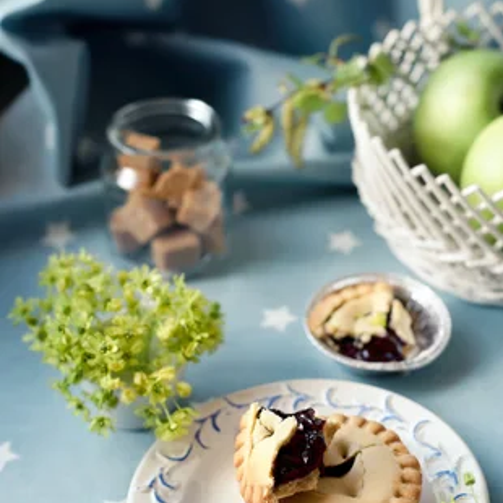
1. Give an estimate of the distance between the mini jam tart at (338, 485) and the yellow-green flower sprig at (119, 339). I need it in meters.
Roughly 0.129 meters
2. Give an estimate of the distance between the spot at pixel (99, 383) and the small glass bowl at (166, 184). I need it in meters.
Roughly 0.174 meters
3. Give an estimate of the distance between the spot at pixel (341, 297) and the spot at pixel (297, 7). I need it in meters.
Roughly 0.234 meters
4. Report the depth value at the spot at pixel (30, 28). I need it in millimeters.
Roughly 1018 millimeters
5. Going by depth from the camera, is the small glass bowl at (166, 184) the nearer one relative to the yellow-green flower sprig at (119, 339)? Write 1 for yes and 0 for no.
0
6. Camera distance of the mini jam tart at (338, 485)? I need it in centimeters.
Roughly 77.3 centimeters
